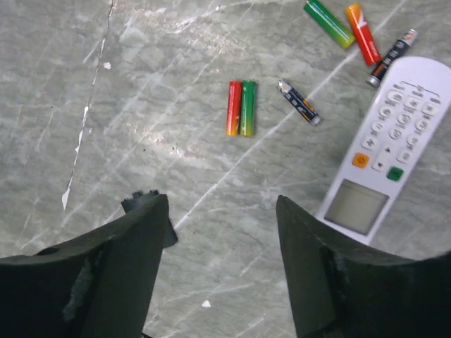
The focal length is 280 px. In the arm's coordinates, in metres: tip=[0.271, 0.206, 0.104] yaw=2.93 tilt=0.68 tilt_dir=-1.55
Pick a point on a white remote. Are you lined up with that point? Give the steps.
White remote: at (412, 100)
Going straight down, the gripper lands at: (245, 165)
Gap right in the picture ≈ 0.115 m
Gap up in the picture ≈ 0.053 m
Picture right, in the arm's axes = (cos(yaw), sin(yaw)) = (cos(2.93), sin(2.93)) = (-0.978, 0.210)
Picture up, in the arm's axes = (-sin(yaw), cos(yaw)) = (-0.210, -0.978)
Move = gap right · picture right + gap up · picture up = 0.115 · (-0.978, 0.210) + 0.053 · (-0.210, -0.978) = (-0.124, -0.028) m
Goal = tip + move = (0.271, 0.206) + (-0.124, -0.028) = (0.147, 0.178) m
Length of the move = √((-0.124)² + (-0.028)²) = 0.127 m
Lined up (within 0.02 m)? 0.127 ≥ 0.02, so no
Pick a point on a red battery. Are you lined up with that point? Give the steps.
Red battery: at (235, 86)
Going straight down, the gripper lands at: (245, 165)
Gap right in the picture ≈ -0.007 m
Gap up in the picture ≈ 0.065 m
Picture right, in the arm's axes = (cos(yaw), sin(yaw)) = (cos(2.93), sin(2.93)) = (-0.978, 0.210)
Picture up, in the arm's axes = (-sin(yaw), cos(yaw)) = (-0.210, -0.978)
Move = gap right · picture right + gap up · picture up = -0.007 · (-0.978, 0.210) + 0.065 · (-0.210, -0.978) = (-0.007, -0.065) m
Goal = tip + move = (0.271, 0.206) + (-0.007, -0.065) = (0.264, 0.141) m
Length of the move = √((-0.007)² + (-0.065)²) = 0.065 m
Lined up (within 0.02 m)? 0.065 ≥ 0.02, so no
